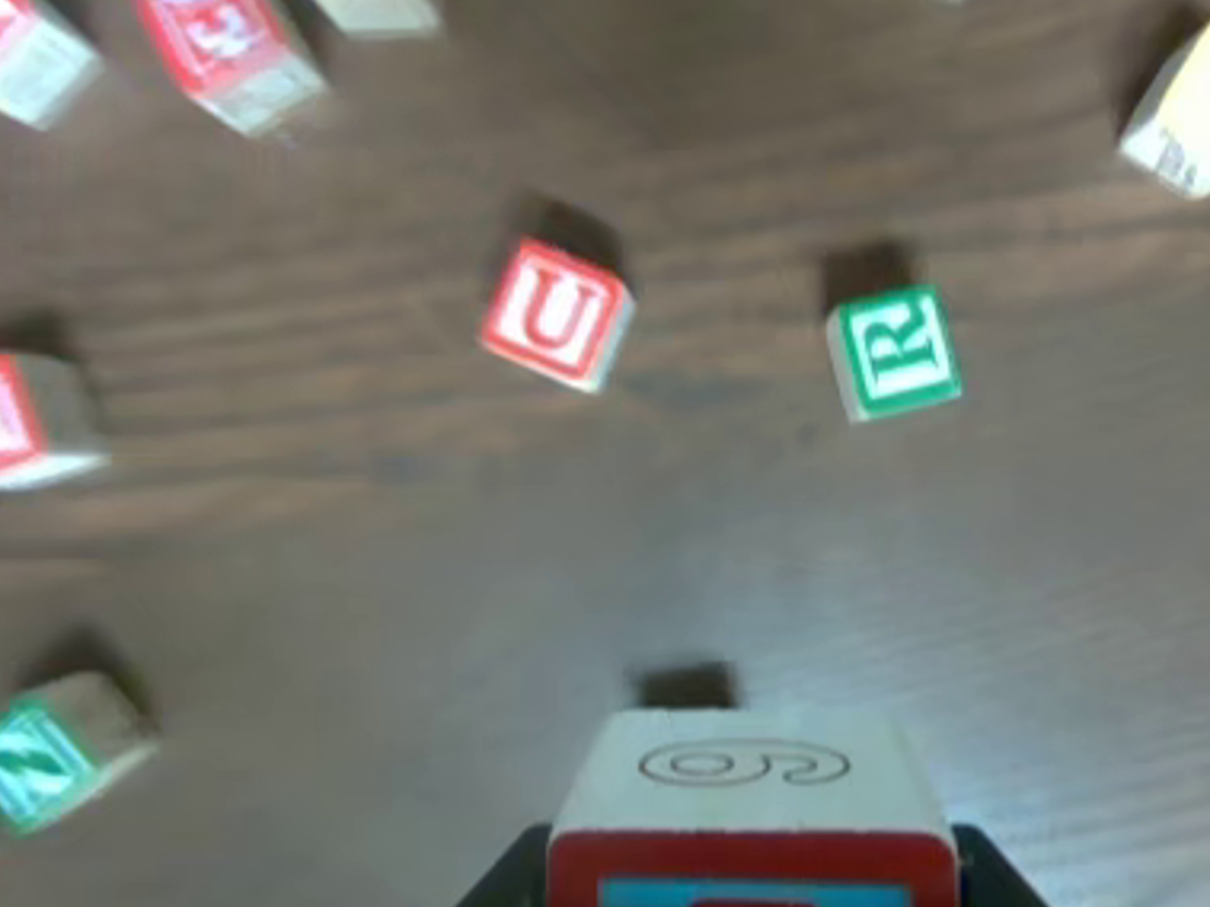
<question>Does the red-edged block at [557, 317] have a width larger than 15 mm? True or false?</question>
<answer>true</answer>
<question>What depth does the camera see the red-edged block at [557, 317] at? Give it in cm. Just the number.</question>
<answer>27.3</answer>
